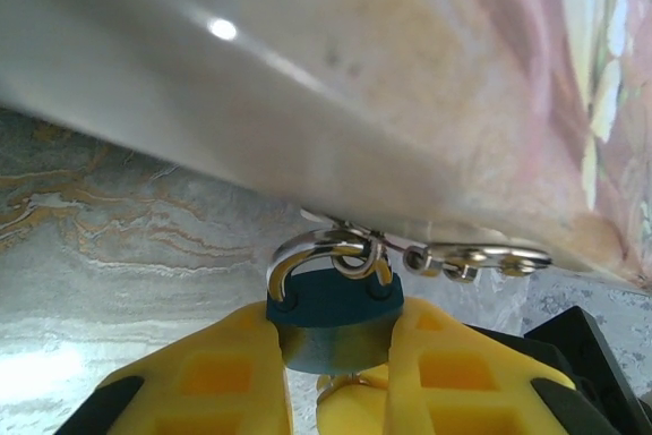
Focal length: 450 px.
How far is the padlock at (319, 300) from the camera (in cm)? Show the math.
Actual size ≈ 2.6 cm
Endpoints: (267, 297), (402, 306)
Size in the image = sqrt((402 - 267)^2 + (306 - 297)^2) = 135 px
Distance = focal length * actual size / size in the image = 450 * 2.6 / 135 = 8.7 cm
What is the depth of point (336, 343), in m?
0.083
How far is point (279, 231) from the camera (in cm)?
16.7
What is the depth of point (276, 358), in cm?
7.2
